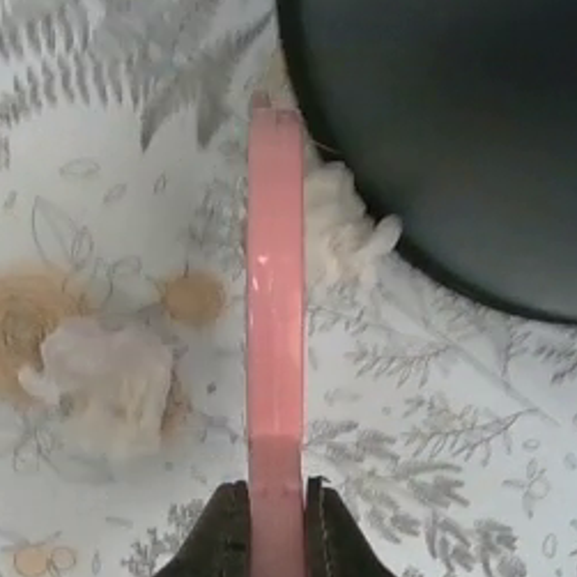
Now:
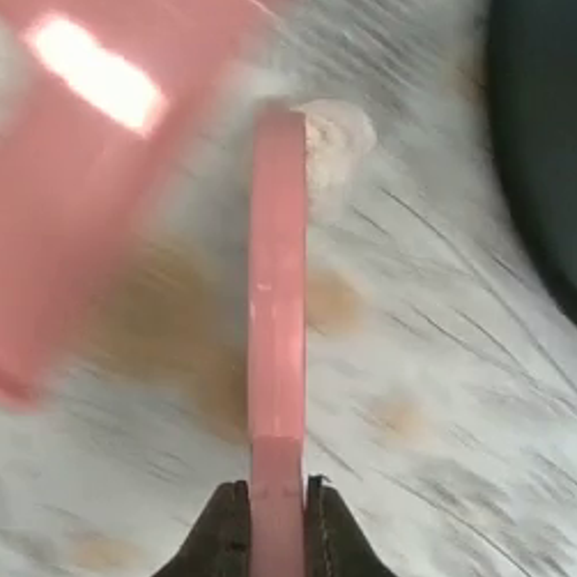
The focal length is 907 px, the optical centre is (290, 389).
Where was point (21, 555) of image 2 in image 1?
out of view
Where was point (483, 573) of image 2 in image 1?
[394, 517]
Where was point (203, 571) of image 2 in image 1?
on the gripper
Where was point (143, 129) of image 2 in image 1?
moved
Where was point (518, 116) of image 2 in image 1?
[325, 100]
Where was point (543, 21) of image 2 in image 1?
[321, 13]
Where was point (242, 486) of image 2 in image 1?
on the gripper
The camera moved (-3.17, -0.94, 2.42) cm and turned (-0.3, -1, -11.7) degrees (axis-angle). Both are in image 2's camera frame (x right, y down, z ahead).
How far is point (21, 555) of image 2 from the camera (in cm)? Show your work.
Same point in image 1: out of view, so can't triangulate
Depth by eye ≈ 28.1 cm
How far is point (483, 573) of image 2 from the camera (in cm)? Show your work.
Same point in image 1: (394, 517)
Lens distortion: small
Without the rotation = (394, 517) rotated by (0.3, 1, 11.7) degrees = (382, 532)
Disparity in x = 382 − 483 = -101 px
Pixels from centre = 382 − 290 = 92 px
Depth = (focal length × move right − pixels from centre × move ahead) / disparity = (907 × (-3.17) − 92 × 2.42) / (-101) = (-2875.19 − 222.64) / (-101) = -3097.83 / (-101) = 30.7 cm
